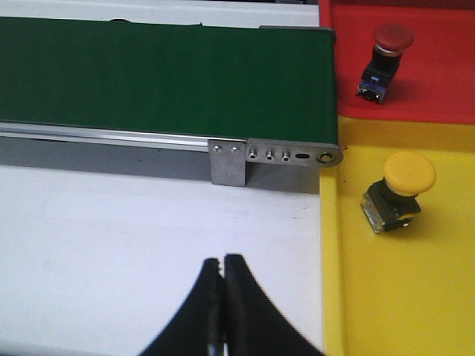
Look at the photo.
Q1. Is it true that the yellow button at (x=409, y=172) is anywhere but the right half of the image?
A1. no

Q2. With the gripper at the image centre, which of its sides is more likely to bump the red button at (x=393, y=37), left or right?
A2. right

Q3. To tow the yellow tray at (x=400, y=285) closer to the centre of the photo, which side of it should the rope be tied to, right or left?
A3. left

